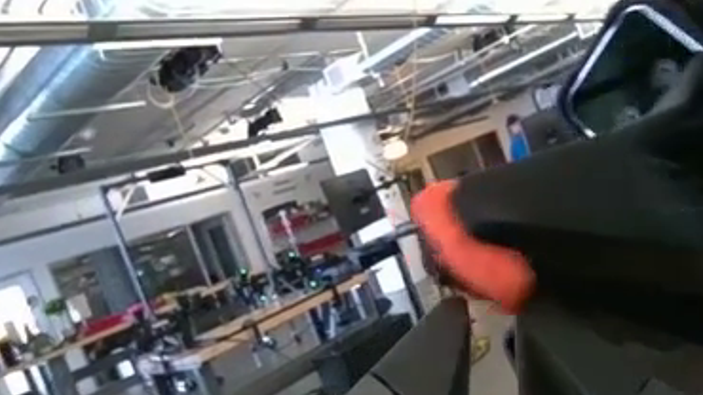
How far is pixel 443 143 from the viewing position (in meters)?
5.68

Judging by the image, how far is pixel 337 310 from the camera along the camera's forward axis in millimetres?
4144

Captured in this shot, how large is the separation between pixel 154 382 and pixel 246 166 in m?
2.32

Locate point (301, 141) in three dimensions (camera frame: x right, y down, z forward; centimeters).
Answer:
(-42.1, -49.4, 563.4)

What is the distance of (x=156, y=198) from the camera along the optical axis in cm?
536.8

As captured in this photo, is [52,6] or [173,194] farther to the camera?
[173,194]

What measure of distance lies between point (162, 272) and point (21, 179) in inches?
50.75

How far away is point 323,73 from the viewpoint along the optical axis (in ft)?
18.93

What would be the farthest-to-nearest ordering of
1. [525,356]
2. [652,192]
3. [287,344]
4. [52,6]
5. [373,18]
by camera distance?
[373,18] → [287,344] → [52,6] → [652,192] → [525,356]

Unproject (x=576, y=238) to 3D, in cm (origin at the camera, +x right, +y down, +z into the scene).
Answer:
(4.3, 0.8, 11.3)

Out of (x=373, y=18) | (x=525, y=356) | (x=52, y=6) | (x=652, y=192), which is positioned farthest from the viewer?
(x=373, y=18)

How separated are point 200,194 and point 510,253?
5443mm

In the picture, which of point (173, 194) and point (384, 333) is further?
point (173, 194)

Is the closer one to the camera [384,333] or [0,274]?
[384,333]

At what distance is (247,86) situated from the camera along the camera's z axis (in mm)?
5640

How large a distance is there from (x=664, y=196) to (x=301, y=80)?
225.87 inches

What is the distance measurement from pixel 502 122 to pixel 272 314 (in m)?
3.11

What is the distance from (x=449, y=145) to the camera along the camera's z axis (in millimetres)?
5681

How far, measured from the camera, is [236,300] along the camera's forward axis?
4182mm

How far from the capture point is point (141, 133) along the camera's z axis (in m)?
5.46

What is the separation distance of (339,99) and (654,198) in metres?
5.69

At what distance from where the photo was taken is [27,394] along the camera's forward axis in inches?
170.71

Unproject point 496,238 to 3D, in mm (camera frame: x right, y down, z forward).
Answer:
(28, 8, 116)
